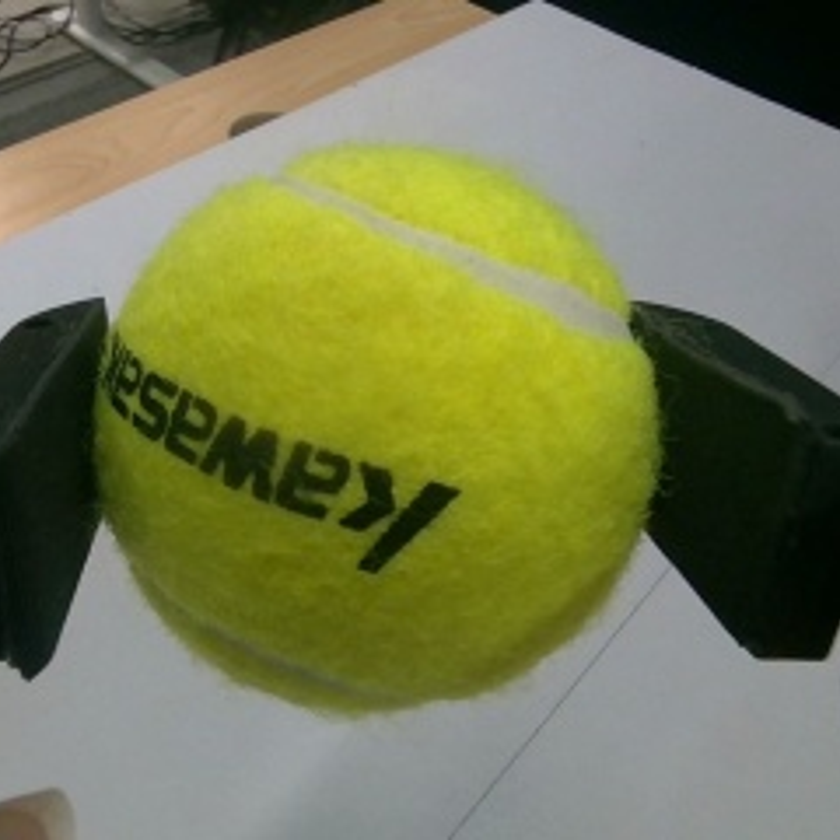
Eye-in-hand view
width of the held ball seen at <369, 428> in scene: 3in.
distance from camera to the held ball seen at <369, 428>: 3in.
